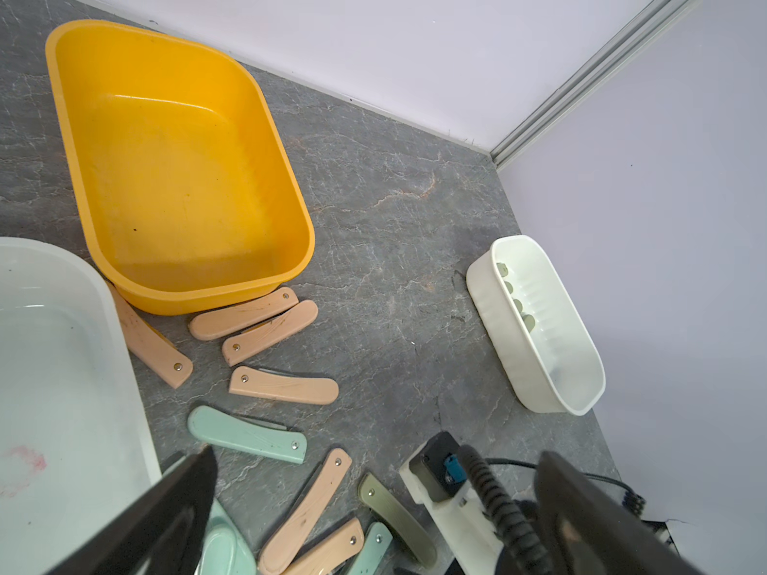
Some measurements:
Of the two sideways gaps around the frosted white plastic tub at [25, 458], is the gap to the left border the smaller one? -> Yes
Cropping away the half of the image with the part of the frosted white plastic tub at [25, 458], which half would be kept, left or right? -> Right
